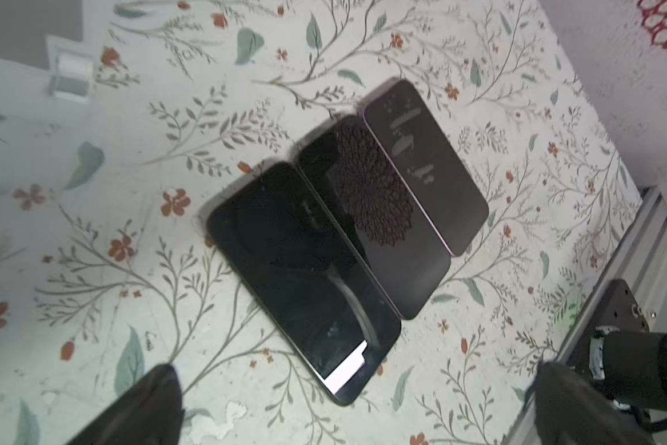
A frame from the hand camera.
Measured left/right from the fingertips, the glossy black phone located at (275, 234) sits 2.1 inches to the left.
